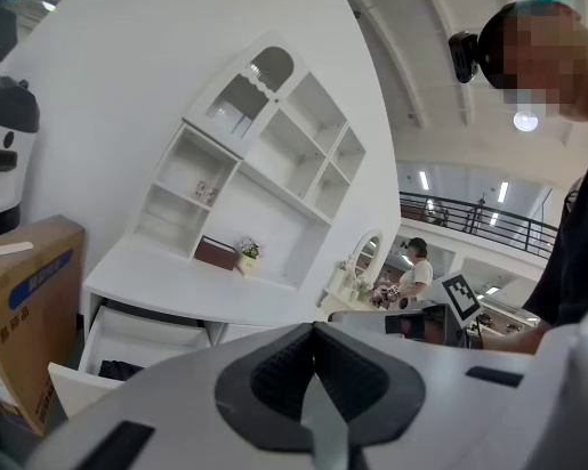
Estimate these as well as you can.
1. The surface at (x=215, y=226) nearer to the lens than the surface at (x=361, y=135)? Answer yes or no.
Yes.
2. From this vantage point, how far off is the surface at (x=335, y=339), in centimetres?
Around 8.1 centimetres.
3. Nearer to camera: the surface at (x=263, y=231), or the surface at (x=262, y=86)?
the surface at (x=262, y=86)
4. How do the surface at (x=311, y=165) and the surface at (x=412, y=159) compare, which is closer to the camera?
It's the surface at (x=311, y=165).
5. What's the distance between the surface at (x=215, y=226) and the surface at (x=361, y=135), in centimetres?
Approximately 150.3 centimetres.
6. Find the distance between the surface at (x=335, y=339) and the surface at (x=262, y=86). In centimetres, please.
~92.9 centimetres
